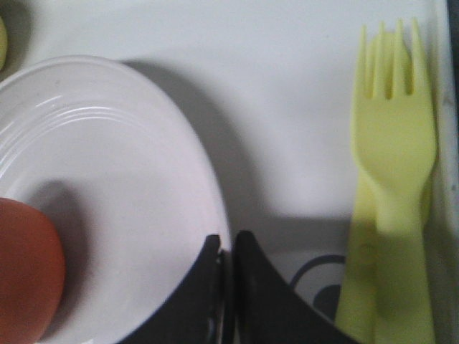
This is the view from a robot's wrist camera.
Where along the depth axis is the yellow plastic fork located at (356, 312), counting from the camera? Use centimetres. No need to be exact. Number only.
11
